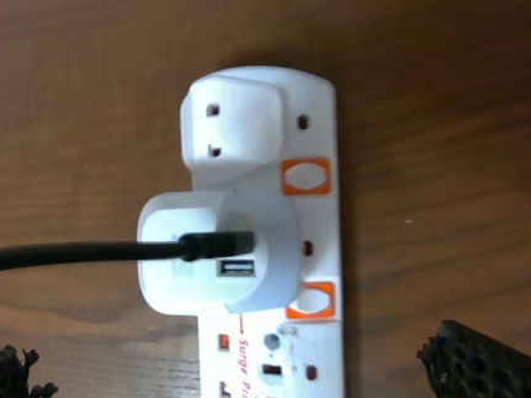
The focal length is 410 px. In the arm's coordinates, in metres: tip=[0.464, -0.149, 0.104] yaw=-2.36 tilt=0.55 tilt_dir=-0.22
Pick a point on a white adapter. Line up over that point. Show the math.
White adapter: pixel (261, 296)
Spot straight below the gripper: (265, 317)
Gap right in the picture ≈ -0.001 m
Gap up in the picture ≈ 0.009 m
Picture right, in the arm's axes = (cos(yaw), sin(yaw)) = (cos(-2.36), sin(-2.36)) = (-0.710, -0.704)
Picture up, in the arm's axes = (-sin(yaw), cos(yaw)) = (0.704, -0.710)
Move = gap right × picture right + gap up × picture up = -0.001 × (-0.710, -0.704) + 0.009 × (0.704, -0.710) = (0.007, -0.006) m
New position = tip + move = (0.464, -0.149) + (0.007, -0.006) = (0.471, -0.155) m
Length of the move = √(0.007² + (-0.006)²) = 0.009 m
Lined up before the move (within 0.02 m)? 0.009 < 0.02, so yes
